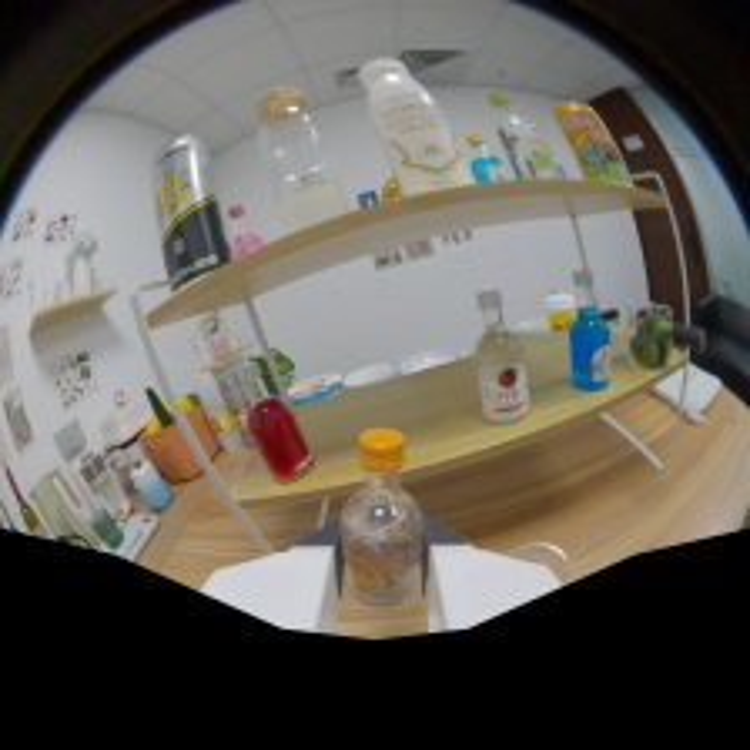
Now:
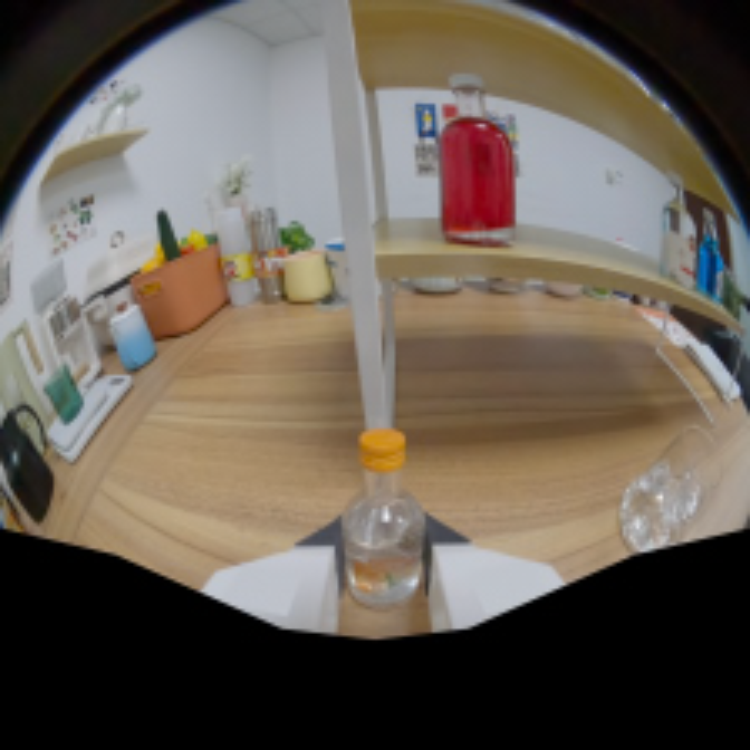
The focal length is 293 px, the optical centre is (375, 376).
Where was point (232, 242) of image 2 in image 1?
[212, 403]
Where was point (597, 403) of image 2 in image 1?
[489, 507]
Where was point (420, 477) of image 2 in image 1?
hidden
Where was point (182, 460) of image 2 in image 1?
[201, 576]
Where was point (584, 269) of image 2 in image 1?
[341, 486]
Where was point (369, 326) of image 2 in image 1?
[251, 525]
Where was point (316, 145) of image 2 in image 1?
hidden
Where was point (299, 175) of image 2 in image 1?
[272, 295]
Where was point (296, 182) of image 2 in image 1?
[271, 302]
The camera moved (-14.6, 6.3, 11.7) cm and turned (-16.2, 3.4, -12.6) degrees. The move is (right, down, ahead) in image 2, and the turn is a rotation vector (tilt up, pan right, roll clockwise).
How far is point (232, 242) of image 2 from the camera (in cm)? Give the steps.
Same point in image 1: (212, 403)
Lens distortion: too large to triangulate
Depth: about 49.5 cm
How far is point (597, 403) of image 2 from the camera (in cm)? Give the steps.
Same point in image 1: (489, 507)
Lens distortion: too large to triangulate
Depth: about 24.6 cm
